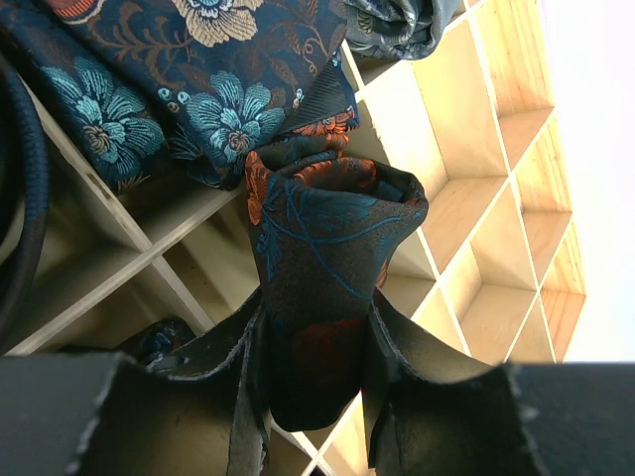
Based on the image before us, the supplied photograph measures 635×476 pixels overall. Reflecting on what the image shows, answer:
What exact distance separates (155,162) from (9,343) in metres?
0.057

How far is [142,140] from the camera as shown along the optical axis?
10.0 centimetres

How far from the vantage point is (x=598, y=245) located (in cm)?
38.6

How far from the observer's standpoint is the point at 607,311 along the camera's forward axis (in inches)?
16.74

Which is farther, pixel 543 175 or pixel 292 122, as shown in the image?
pixel 543 175

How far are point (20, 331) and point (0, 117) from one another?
52mm

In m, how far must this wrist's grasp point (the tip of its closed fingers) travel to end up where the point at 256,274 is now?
0.048

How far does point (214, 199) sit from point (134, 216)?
4.5 centimetres

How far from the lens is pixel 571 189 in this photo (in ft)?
1.187

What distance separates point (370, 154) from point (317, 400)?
0.369 feet

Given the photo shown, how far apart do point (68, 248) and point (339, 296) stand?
0.098 m

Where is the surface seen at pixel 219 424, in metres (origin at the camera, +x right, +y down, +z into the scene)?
(-0.016, 0.029, 0.060)

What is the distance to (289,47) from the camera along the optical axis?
10.9 cm

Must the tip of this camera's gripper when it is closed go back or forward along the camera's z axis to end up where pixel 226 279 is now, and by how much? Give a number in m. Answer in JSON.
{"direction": "forward", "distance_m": 0.027}

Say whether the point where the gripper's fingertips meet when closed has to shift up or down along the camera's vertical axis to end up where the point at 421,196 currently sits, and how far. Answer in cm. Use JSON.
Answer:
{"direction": "up", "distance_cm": 3.1}

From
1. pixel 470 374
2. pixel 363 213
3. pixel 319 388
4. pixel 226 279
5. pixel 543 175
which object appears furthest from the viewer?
pixel 543 175

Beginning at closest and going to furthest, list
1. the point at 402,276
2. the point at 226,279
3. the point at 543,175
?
the point at 226,279 < the point at 402,276 < the point at 543,175

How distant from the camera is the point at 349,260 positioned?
98mm

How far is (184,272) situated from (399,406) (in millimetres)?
118

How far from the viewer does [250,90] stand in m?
0.104

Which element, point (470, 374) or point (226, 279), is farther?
point (226, 279)

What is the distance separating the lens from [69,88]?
3.34 inches

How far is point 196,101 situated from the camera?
3.73 inches

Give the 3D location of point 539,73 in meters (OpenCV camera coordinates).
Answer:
(0.175, -0.134, 0.312)

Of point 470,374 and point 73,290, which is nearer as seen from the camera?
point 470,374

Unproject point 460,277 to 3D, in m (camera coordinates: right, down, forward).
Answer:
(0.113, 0.031, 0.320)

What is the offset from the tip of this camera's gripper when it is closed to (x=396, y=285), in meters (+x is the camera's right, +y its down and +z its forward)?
(0.043, 0.007, 0.071)
